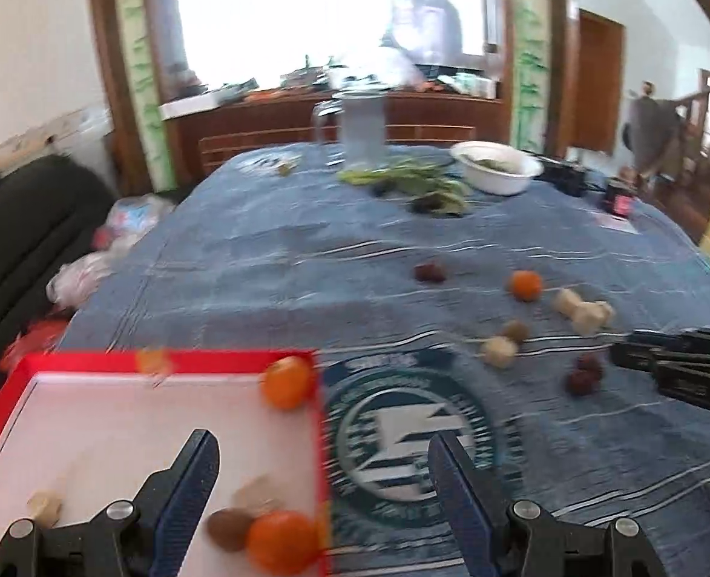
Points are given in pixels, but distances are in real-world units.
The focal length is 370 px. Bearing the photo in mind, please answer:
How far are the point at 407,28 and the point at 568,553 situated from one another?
1.474 m

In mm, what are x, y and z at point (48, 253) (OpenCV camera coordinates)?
(-873, -136, 808)

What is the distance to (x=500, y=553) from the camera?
0.060 metres

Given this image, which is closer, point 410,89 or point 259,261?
point 259,261

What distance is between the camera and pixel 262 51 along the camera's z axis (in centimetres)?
120.1

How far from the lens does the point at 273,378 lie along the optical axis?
0.221 meters

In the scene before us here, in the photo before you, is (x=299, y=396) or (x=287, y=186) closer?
(x=299, y=396)

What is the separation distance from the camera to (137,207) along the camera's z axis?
92.3 centimetres

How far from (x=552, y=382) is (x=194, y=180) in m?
1.398

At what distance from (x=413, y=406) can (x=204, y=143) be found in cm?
129.1

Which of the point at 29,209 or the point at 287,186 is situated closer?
the point at 287,186

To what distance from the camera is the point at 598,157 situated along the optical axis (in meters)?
3.774

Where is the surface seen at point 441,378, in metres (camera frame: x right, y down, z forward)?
(0.062, 0.062, 0.254)

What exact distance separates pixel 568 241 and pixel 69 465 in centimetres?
56.9

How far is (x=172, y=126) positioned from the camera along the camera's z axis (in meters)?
1.174

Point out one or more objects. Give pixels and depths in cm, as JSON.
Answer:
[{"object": "brown fruit", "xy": [231, 528], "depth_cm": 14.0}]

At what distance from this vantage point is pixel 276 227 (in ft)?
1.499

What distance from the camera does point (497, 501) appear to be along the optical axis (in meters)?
0.073
